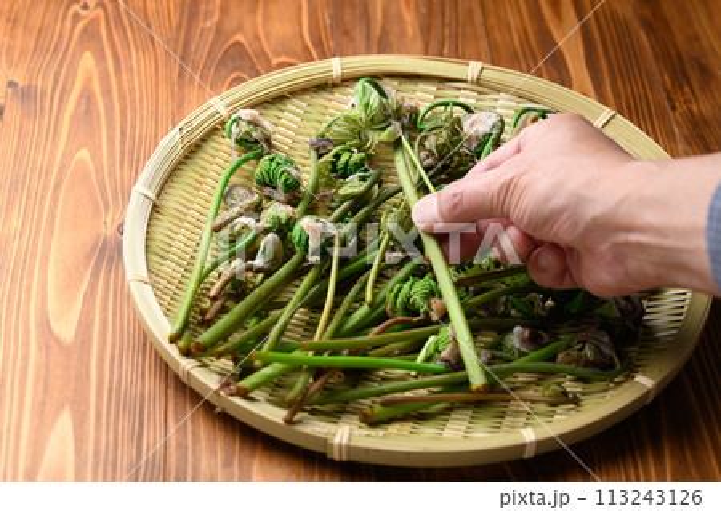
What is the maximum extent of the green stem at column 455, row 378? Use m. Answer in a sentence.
It measures roughly 0.178 m.
